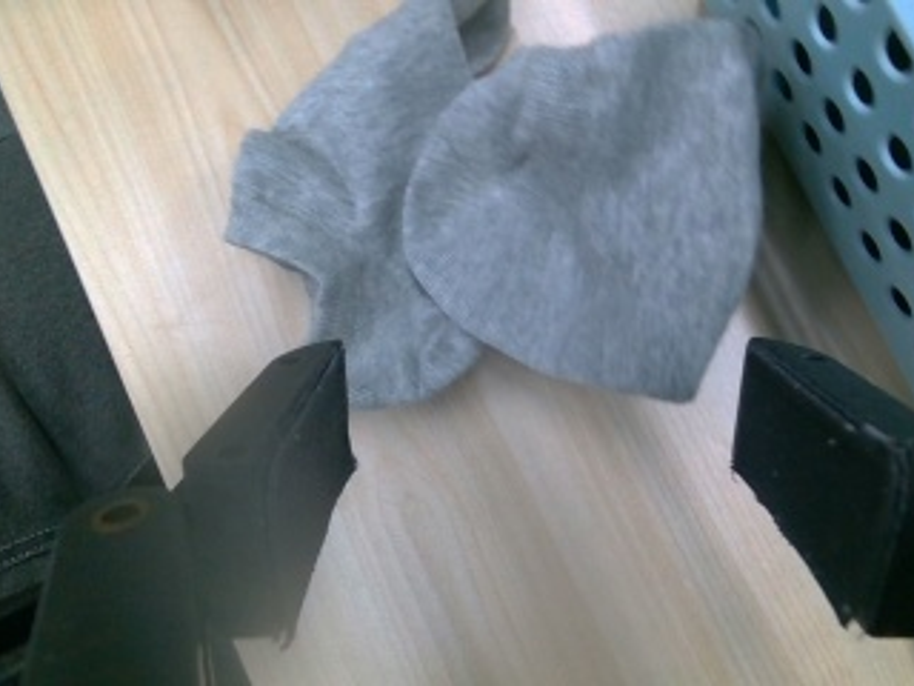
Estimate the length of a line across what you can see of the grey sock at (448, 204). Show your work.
Real size ≈ 13.3 cm
Edge pixels: (232, 204), (761, 204)
Size in the image = 761 - 232 = 529 px
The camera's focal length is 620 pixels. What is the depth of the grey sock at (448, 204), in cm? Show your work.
Depth = focal length · real size / size in the image = 620 · 13.3 / 529 = 15.6 cm
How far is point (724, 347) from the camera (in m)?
0.176
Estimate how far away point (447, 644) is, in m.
0.187
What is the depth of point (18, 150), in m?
0.313
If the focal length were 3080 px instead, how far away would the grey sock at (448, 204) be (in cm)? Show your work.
Depth = focal length · real size / size in the image = 3080 · 13.3 / 529 = 77.4 cm
